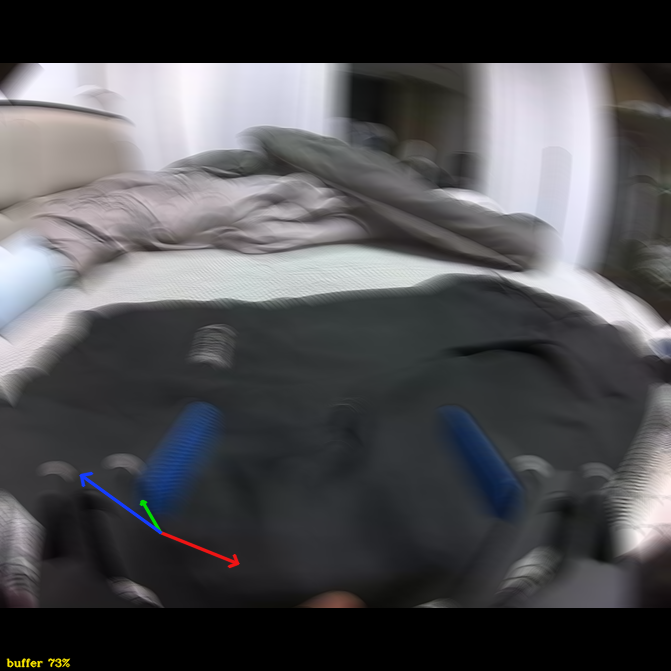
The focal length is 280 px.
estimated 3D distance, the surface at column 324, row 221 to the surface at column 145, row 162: 1.625m
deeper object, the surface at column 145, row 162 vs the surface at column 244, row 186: the surface at column 145, row 162
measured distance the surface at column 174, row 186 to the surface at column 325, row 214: 0.590m
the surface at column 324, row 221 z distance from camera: 0.702m
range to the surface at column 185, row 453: 0.083m
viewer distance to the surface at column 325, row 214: 0.701m
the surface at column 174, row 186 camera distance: 0.774m
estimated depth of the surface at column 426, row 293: 0.492m
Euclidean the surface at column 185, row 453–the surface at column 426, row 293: 0.479m
